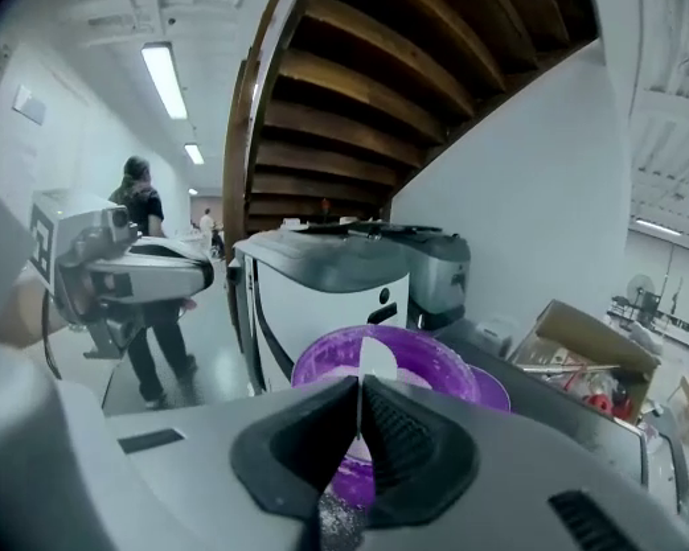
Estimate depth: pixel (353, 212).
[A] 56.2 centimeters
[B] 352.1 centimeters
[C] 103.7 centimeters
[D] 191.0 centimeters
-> [D] 191.0 centimeters
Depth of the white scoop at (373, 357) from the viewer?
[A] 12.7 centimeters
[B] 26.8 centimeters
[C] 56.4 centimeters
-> [A] 12.7 centimeters
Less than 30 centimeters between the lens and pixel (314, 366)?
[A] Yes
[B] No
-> [A] Yes
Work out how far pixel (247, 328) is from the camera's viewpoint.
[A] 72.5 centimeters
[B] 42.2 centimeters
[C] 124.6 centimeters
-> [A] 72.5 centimeters
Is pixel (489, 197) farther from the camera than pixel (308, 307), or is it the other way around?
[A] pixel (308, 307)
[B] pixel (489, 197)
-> [B] pixel (489, 197)
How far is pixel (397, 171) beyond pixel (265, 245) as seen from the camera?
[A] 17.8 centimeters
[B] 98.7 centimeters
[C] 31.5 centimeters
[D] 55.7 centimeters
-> [B] 98.7 centimeters
